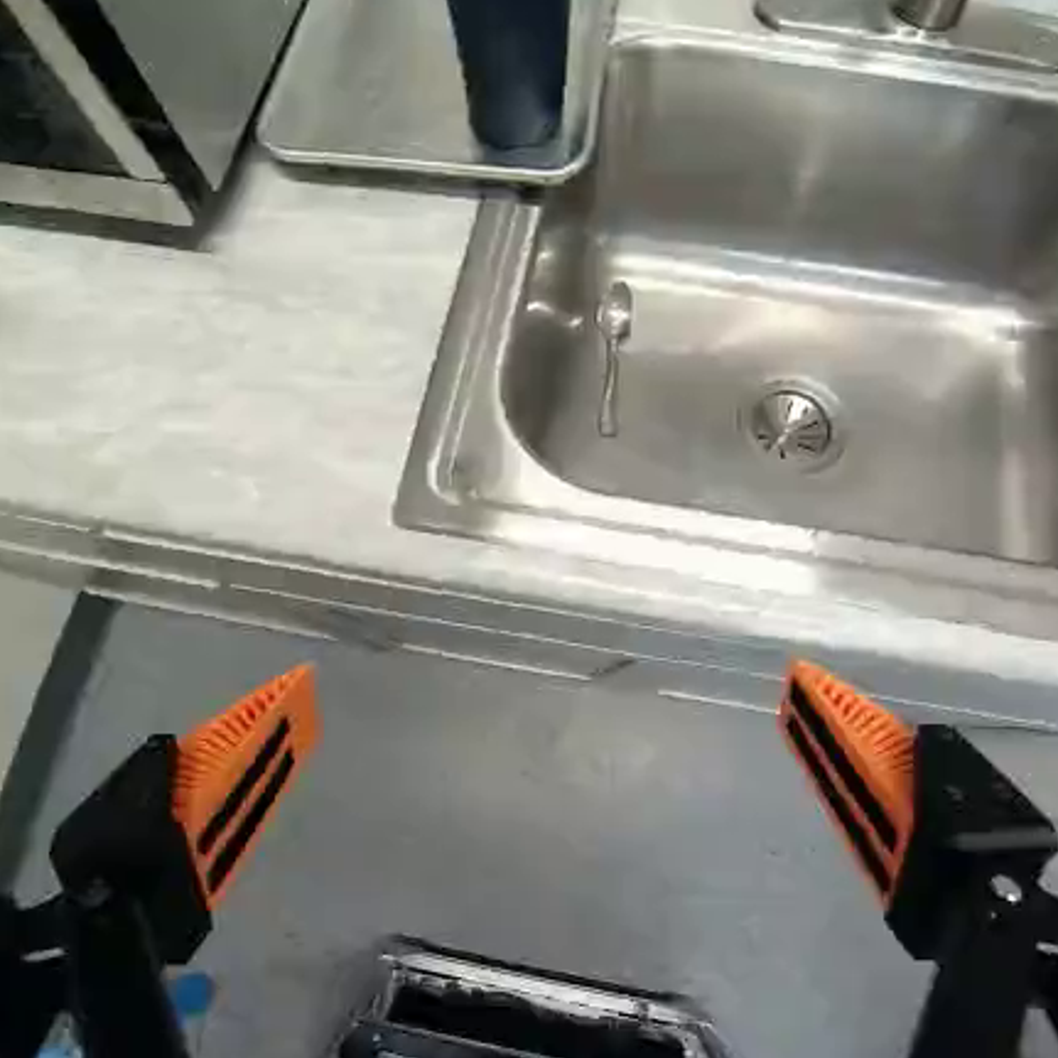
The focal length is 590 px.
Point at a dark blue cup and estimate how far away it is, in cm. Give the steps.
Location: (504, 38)
Endpoints: (457, 40), (565, 40)
Apparent size = 565 - 457 = 108 px
Actual size ≈ 6.6 cm
Depth = focal length · actual size / apparent size = 590 · 6.6 / 108 = 36.1 cm
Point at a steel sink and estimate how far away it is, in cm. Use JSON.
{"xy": [789, 251], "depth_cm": 61.3}
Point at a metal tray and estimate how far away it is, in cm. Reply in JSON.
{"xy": [357, 89], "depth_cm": 43.0}
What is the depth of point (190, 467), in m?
0.38
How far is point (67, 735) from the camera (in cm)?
105.5
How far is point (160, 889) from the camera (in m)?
0.11
